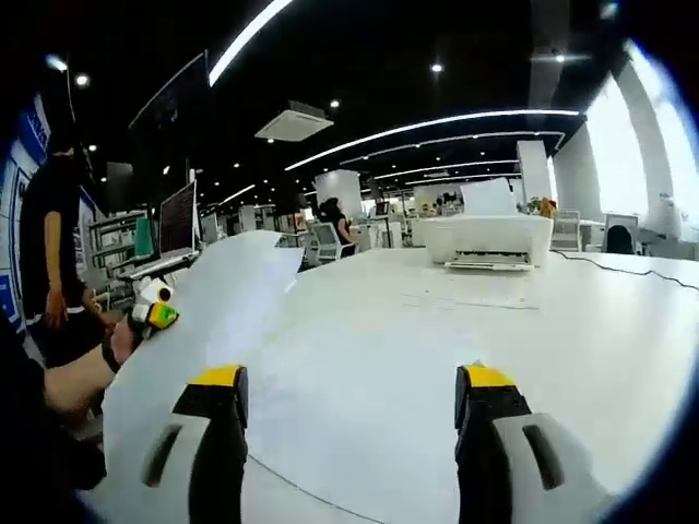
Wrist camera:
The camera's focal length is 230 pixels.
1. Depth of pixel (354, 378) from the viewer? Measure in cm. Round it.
24 cm
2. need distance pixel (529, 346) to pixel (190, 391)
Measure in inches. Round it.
13 in
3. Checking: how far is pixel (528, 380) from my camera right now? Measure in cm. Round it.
16 cm
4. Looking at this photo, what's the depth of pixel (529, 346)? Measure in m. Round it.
0.21 m
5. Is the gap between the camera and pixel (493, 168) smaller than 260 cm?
No
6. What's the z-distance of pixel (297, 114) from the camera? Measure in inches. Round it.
100 in
